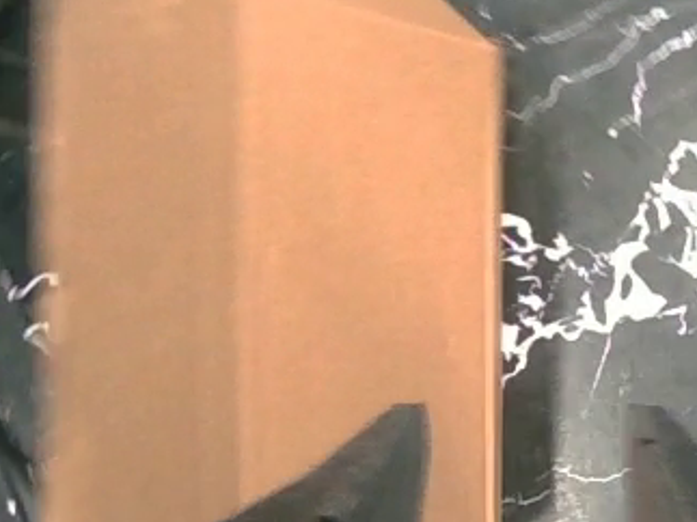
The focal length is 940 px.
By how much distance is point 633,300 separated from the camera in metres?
0.327

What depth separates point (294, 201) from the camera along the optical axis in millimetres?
260

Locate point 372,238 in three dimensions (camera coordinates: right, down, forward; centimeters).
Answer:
(0.8, -0.6, 28.3)

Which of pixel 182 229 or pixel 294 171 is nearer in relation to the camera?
pixel 182 229

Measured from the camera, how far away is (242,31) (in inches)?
9.64

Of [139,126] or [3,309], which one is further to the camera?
[3,309]

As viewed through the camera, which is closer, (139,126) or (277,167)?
(139,126)

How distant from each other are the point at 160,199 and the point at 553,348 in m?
0.166

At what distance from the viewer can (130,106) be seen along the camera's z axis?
22.4cm

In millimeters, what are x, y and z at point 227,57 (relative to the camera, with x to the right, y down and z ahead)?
(-27, -49, 242)

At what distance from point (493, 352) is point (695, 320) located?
0.074 metres

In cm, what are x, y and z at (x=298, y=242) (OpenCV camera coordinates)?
(-1.2, -0.5, 26.3)

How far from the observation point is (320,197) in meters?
0.267

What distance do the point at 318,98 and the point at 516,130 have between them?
10.8 centimetres

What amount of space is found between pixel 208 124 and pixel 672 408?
18.9cm

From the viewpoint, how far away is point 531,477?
0.341 metres

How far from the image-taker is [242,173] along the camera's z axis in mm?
248

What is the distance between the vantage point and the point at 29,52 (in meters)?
0.329

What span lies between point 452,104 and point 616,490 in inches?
5.92

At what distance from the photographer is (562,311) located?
33.8cm

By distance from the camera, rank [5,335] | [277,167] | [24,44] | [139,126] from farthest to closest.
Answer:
1. [5,335]
2. [24,44]
3. [277,167]
4. [139,126]

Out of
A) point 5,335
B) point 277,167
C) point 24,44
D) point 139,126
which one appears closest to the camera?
point 139,126

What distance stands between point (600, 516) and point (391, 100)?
16.8cm
